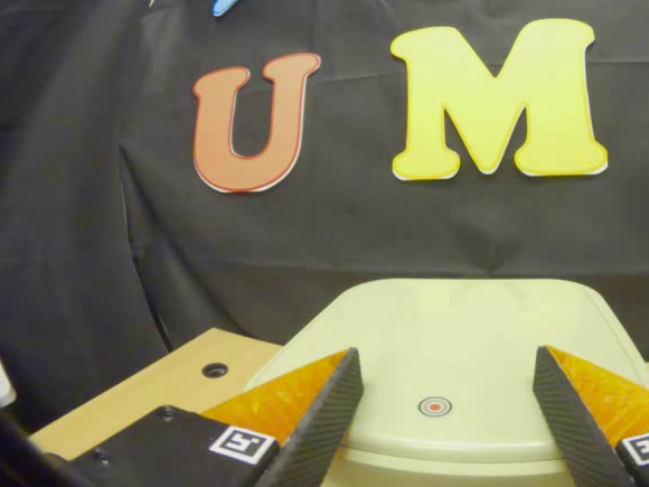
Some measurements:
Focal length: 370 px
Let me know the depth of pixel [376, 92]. Roughly 55.7 centimeters from the viewpoint.
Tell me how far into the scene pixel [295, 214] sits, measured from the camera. It's about 67.6 centimeters away.
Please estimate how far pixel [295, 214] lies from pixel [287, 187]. approx 5.9 centimeters
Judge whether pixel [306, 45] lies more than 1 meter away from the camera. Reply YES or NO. NO
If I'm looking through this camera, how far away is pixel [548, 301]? I'd say 21.3 centimeters.
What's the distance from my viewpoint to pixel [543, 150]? Maybe 43.8 centimeters.
